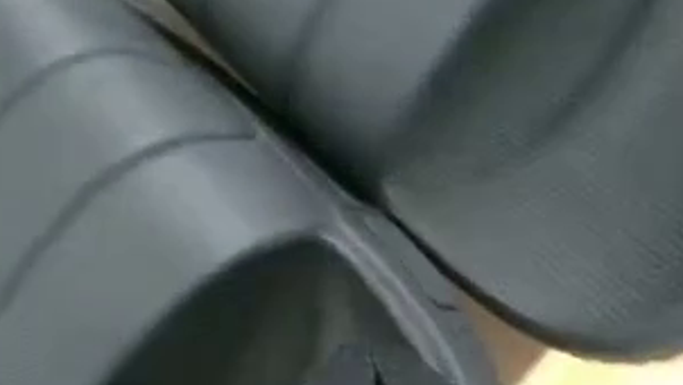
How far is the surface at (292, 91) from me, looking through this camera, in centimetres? Close to 13.1 cm.
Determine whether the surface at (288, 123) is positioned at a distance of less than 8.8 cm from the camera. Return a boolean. false
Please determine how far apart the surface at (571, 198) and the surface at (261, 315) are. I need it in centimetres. roughly 5.5 cm
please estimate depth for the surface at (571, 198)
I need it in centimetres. Estimated at 12.4 cm.
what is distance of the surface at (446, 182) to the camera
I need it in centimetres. I'd estimate 13.1 cm.
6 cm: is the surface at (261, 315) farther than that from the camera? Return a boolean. true
